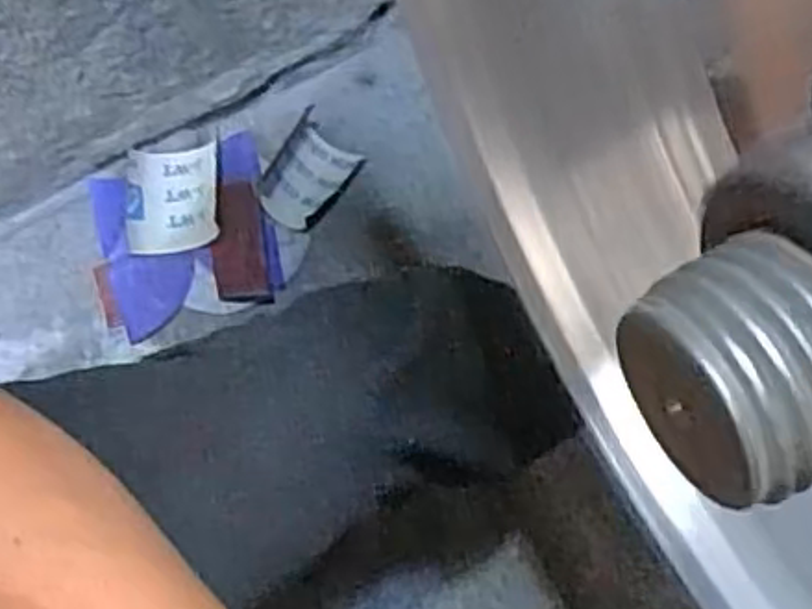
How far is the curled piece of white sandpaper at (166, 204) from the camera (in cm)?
92.1
